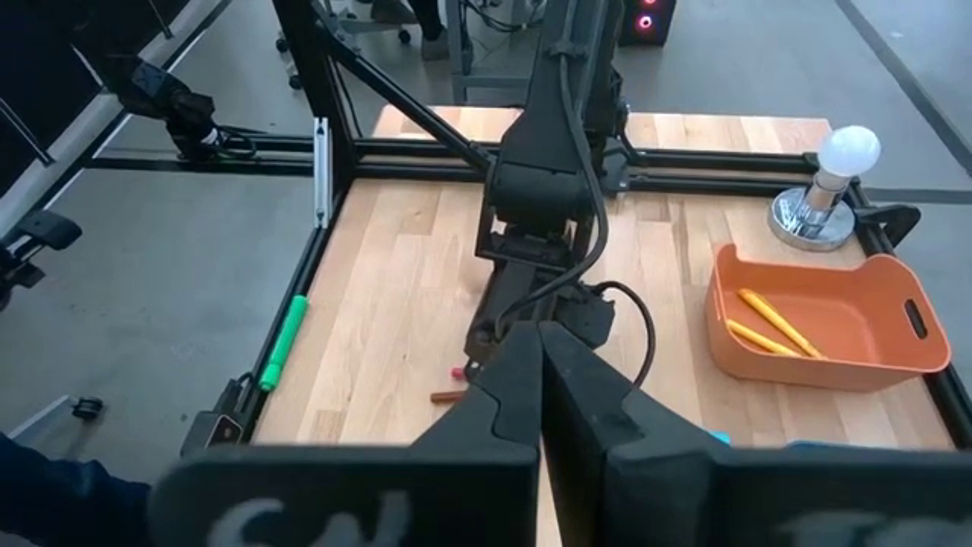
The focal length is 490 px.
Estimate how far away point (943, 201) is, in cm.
176.8
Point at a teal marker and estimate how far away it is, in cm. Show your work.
Location: (298, 304)
Edge pixels: (265, 391), (302, 296)
Size in pixels = √((302 − 265)² + (391 − 296)²) = 102 px
True size ≈ 12.0 cm
Distance = focal length × true size ÷ size in pixels = 490 × 12.0 ÷ 102 = 57.6 cm
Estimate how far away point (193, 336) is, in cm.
154.4
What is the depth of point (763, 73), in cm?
229.8
